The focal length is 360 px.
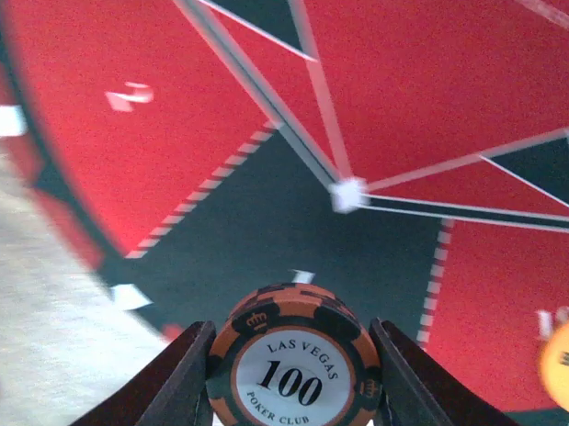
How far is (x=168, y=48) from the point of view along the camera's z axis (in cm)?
15.4

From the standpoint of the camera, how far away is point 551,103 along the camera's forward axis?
15.5 cm

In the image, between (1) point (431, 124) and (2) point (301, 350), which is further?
(1) point (431, 124)

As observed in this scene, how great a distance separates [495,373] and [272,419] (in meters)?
0.130

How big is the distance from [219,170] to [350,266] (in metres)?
0.072

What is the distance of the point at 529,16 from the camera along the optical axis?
153 mm

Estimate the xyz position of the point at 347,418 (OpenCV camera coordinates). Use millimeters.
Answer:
(14, 47, 81)

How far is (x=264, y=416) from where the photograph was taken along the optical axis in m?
0.081

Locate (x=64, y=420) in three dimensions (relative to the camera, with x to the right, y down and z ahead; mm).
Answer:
(-103, 97, 166)

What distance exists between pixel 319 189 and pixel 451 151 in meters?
0.060

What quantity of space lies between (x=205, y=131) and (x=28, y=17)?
3.52 inches

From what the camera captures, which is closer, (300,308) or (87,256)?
(300,308)

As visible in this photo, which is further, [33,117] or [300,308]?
[33,117]

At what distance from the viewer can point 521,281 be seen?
0.523ft

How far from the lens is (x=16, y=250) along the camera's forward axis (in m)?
0.161

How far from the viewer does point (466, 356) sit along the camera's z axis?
161 millimetres

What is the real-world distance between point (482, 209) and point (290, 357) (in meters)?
0.122

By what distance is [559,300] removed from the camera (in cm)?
16.0

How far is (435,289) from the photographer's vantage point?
0.524 feet

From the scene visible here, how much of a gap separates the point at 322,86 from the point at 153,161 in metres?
0.080

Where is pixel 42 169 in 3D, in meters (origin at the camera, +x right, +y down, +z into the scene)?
(-0.106, -0.019, 0.157)
